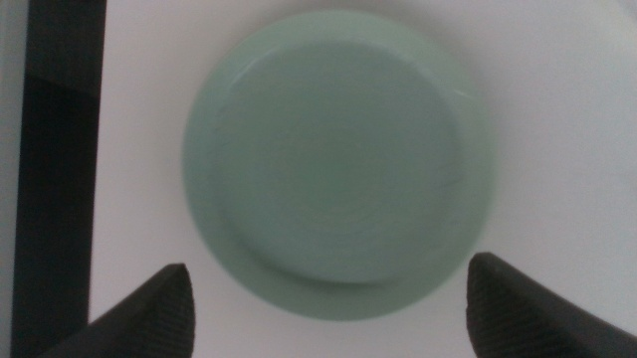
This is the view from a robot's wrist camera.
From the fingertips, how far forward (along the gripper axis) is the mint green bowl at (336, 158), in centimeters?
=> 16.7 cm ahead.
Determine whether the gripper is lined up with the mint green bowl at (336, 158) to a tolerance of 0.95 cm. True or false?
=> False.
